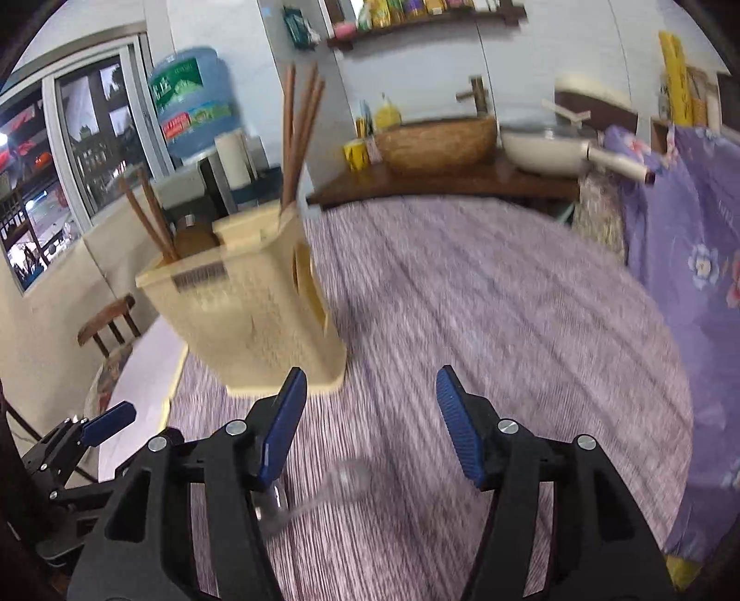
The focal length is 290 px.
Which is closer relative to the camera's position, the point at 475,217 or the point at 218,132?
the point at 475,217

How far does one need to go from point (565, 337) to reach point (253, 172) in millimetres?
833

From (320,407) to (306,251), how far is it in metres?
0.13

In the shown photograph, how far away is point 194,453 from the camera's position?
0.07 m

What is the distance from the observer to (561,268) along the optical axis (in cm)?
30.0

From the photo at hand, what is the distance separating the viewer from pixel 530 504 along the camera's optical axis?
0.04 metres

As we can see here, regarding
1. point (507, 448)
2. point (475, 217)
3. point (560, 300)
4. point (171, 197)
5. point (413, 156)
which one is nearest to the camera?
point (507, 448)

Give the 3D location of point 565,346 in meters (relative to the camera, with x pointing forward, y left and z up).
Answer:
(0.217, -0.181, -0.044)

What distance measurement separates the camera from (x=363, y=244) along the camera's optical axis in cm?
46.2

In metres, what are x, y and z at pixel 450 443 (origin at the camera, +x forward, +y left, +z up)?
(0.184, -0.059, -0.106)

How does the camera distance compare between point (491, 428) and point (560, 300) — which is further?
point (560, 300)

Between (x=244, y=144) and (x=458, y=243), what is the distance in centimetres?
66.1

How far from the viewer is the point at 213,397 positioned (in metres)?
0.27

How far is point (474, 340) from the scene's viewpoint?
0.837 feet

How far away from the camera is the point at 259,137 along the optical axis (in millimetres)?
817

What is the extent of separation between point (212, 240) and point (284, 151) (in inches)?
3.95

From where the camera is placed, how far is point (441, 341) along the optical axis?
0.27 metres
